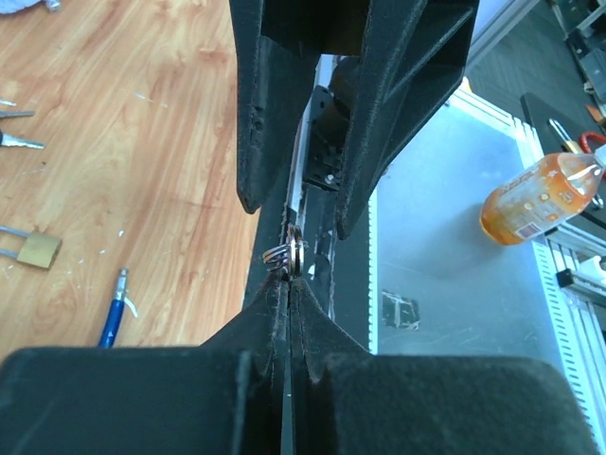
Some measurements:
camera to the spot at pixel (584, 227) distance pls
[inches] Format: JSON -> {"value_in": 35.2}
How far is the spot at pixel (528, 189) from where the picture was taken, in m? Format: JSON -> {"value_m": 0.614}
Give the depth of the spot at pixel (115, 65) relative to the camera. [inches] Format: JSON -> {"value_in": 19.7}
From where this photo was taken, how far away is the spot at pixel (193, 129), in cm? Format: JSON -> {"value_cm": 50.8}
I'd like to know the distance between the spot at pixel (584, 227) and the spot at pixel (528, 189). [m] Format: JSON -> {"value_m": 0.396}
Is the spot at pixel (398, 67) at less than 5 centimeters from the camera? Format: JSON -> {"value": false}
